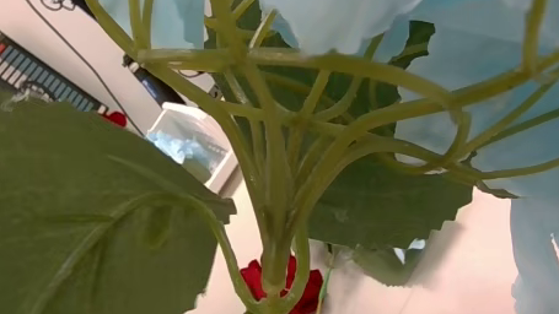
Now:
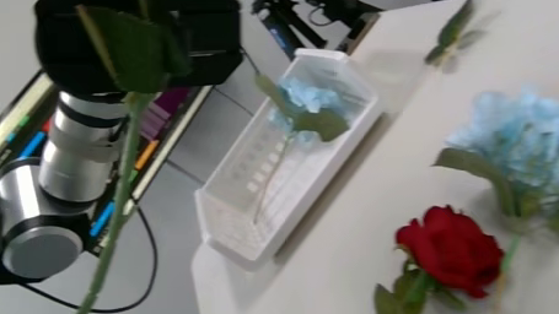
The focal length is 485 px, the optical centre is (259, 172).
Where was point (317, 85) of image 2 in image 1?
[182, 136]
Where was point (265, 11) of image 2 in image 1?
[135, 66]
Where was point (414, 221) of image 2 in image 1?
[253, 262]
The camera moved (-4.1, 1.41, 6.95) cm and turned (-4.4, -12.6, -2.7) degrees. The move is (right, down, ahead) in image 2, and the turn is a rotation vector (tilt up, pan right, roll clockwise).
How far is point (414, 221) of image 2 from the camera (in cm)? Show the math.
Match in image 1: (253, 262)
Lens distortion: small
Without the rotation = (253, 262) rotated by (4.4, 12.6, 2.7) degrees = (357, 227)
Disparity in x = 357 - 414 = -57 px
Pixels from centre = 357 - 259 = 98 px
Depth = (focal length * move right - pixels from centre * move ahead) / disparity = (485 * (-4.1) - 98 * 6.95) / (-57) = (-1988.5 - 681.1) / (-57) = -2669.6 / (-57) = 46.8 cm
